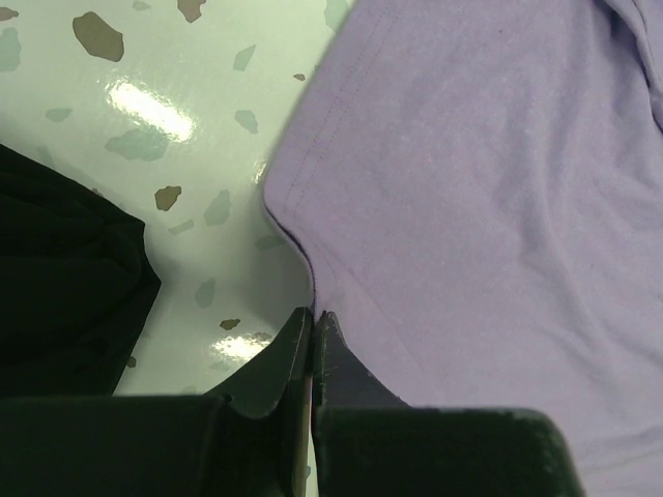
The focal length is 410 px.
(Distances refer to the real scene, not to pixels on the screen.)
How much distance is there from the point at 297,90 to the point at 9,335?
0.457ft

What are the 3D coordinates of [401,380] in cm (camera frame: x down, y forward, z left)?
(7.0, 22.1, -3.5)

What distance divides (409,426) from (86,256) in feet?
0.445

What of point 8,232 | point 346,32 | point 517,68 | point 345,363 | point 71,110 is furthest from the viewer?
point 517,68

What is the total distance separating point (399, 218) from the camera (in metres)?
0.206

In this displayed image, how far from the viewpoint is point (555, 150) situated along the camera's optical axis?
0.767ft

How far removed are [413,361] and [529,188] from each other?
4.65 inches

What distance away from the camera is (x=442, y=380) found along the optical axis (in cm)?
23.1

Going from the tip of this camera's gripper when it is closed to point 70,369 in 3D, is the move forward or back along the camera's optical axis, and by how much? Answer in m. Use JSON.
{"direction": "back", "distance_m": 0.024}

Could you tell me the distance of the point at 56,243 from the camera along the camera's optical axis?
0.419 feet

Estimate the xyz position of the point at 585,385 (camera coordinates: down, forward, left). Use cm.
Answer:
(9.0, 26.9, -16.6)

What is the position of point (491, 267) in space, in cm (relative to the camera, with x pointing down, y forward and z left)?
(0.9, 22.9, -8.7)

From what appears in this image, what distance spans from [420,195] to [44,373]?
170mm

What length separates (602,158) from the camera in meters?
0.247

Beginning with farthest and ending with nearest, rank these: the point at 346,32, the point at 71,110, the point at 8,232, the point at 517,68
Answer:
the point at 517,68
the point at 346,32
the point at 71,110
the point at 8,232

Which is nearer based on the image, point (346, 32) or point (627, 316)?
point (346, 32)

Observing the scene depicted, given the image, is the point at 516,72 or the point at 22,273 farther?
the point at 516,72

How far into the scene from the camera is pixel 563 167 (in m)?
0.237

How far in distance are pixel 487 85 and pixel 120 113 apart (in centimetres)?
17.7

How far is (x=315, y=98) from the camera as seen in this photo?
0.184m

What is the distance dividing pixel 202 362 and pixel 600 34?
283 millimetres

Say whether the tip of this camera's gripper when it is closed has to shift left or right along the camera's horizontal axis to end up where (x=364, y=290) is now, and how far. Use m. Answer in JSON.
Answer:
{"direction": "right", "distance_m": 0.021}

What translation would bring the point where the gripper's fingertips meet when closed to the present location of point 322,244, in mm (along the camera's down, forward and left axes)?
(-28, 46, -1)

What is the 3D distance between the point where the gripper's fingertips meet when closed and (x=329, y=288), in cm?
4.8

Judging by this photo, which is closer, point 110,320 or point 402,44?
point 110,320

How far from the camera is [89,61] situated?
0.504 feet

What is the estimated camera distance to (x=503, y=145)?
0.221 meters
